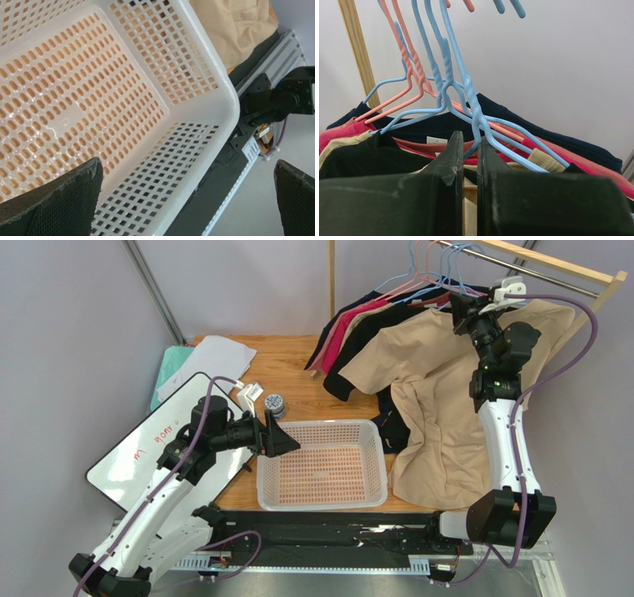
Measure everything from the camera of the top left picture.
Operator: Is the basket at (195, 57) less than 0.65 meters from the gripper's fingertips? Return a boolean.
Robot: True
